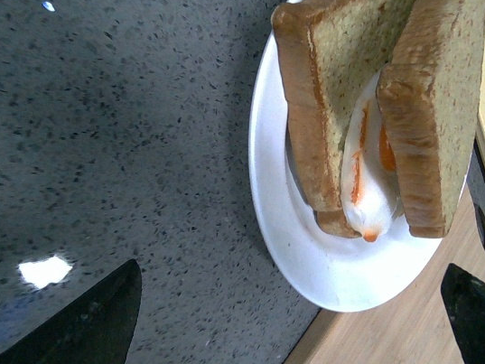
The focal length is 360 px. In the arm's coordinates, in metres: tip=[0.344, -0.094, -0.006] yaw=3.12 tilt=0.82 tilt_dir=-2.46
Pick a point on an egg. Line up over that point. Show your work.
Egg: at (369, 186)
Where the gripper would land: (166, 244)
Offset right in the image ~ 0.090 m
Offset up in the image ~ 0.029 m
Image right, in the arm's axes = (cos(yaw), sin(yaw)) = (cos(3.12), sin(3.12)) = (-1.000, 0.022)
Image up, in the arm's axes = (-sin(yaw), cos(yaw)) = (-0.022, -1.000)
Move = offset right * image right + offset up * image up = 0.090 * (-1.000, 0.022) + 0.029 * (-0.022, -1.000) = (-0.091, -0.027) m
New position = tip + move = (0.344, -0.094) + (-0.091, -0.027) = (0.253, -0.121) m
Distance to move = sqrt((-0.091)**2 + (-0.027)**2) = 0.095 m
Already lined up (within 0.02 m)? 0.095 >= 0.02, so no
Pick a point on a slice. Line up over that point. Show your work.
Slice: at (428, 89)
Where the gripper would land: (166, 244)
Offset right in the image ~ 0.043 m
Offset up in the image ~ 0.058 m
Image right, in the arm's axes = (cos(yaw), sin(yaw)) = (cos(3.12), sin(3.12)) = (-1.000, 0.022)
Image up, in the arm's axes = (-sin(yaw), cos(yaw)) = (-0.022, -1.000)
Move = offset right * image right + offset up * image up = 0.043 * (-1.000, 0.022) + 0.058 * (-0.022, -1.000) = (-0.044, -0.057) m
New position = tip + move = (0.344, -0.094) + (-0.044, -0.057) = (0.300, -0.151) m
Distance to move = sqrt((-0.044)**2 + (-0.057)**2) = 0.072 m
Already lined up (within 0.02 m)? 0.072 >= 0.02, so no
